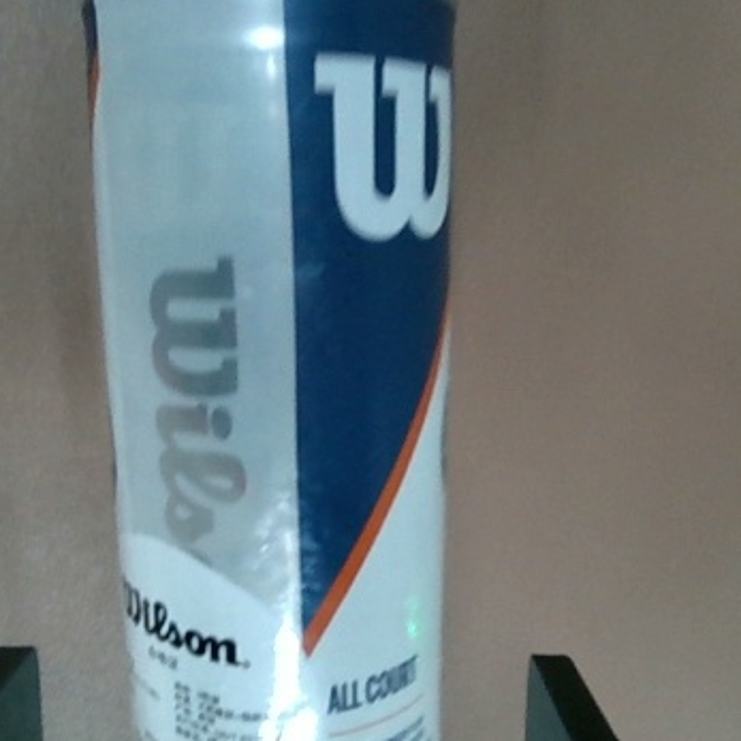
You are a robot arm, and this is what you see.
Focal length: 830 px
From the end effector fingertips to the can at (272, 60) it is 12 centimetres.
